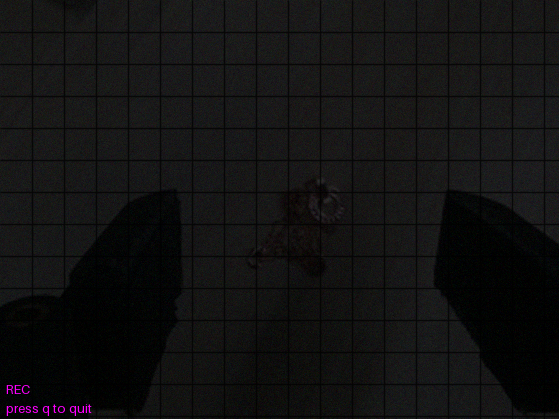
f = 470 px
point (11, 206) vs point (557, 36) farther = Point (557, 36).
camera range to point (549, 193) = 16 cm.
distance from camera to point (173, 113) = 16 cm.
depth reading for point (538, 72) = 17 cm.
